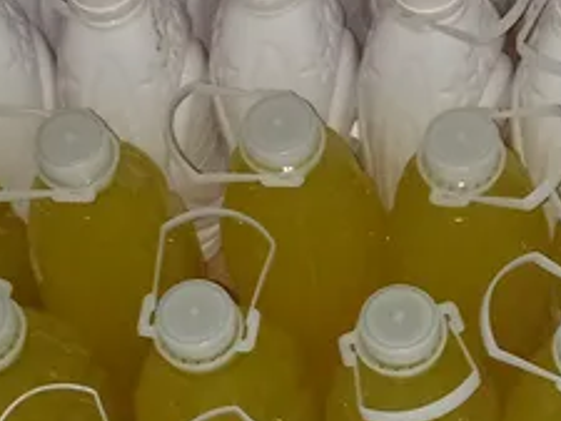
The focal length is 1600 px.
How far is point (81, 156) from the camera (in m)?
0.818
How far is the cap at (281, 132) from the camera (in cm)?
83.2
